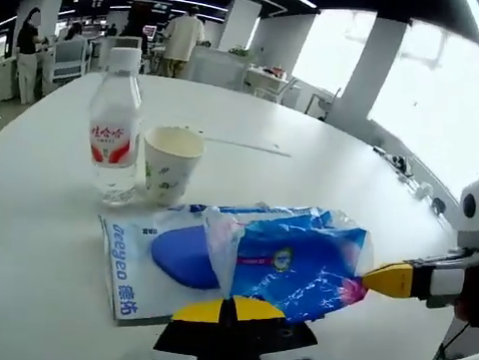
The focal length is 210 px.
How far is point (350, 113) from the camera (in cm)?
244.9
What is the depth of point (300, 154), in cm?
54.5
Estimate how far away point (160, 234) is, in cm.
21.5
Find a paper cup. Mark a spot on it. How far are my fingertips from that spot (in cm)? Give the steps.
Where the fingertips would meet: at (223, 285), depth ≈ 12.4 cm
Paper cup: at (173, 170), depth ≈ 22.1 cm
Ahead = object depth - fingertip depth = 22.1 - 12.4 = 9.7 cm
Right of the fingertips ≈ -5.6 cm
Down from the fingertips ≈ -8.6 cm
Straight-line distance = √(ahead² + right² + down²) = √(9.7² + (-5.6)² + (-8.6)²) = 14.1 cm
